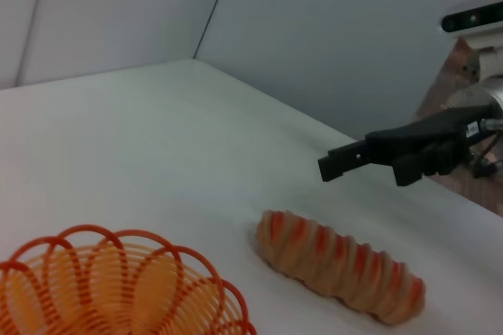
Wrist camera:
<question>how big is the loaf lengthwise
Round it.</question>
<answer>Approx. 13 cm.</answer>
<question>Find the true width of the loaf. Round it.</question>
<answer>Approx. 5 cm.</answer>
<question>How far is the loaf from where the picture was taken? Round it.</question>
<answer>Approx. 41 cm.</answer>
